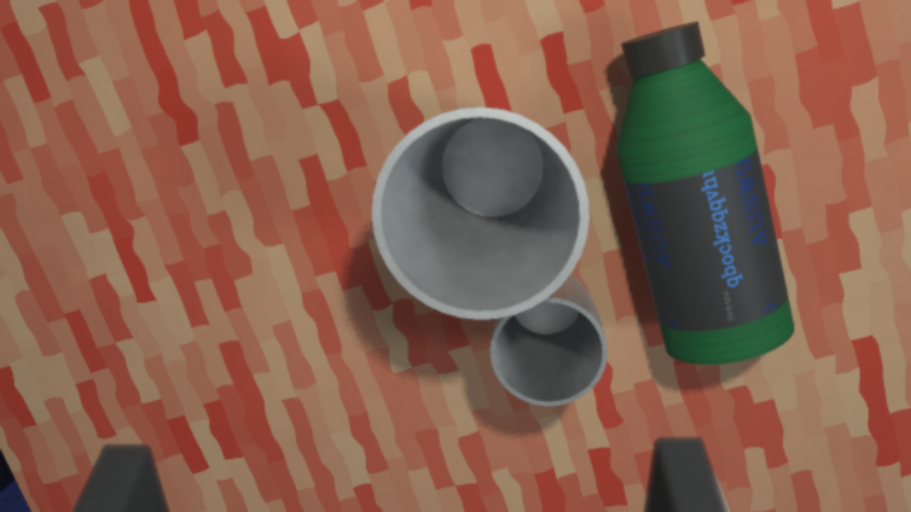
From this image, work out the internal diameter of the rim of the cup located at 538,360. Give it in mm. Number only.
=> 41
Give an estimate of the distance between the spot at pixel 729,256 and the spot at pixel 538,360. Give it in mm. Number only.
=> 94
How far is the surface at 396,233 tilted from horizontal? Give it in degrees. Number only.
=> 84
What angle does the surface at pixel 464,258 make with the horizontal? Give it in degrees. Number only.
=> 83
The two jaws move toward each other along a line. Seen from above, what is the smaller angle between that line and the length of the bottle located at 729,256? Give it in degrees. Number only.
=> 74
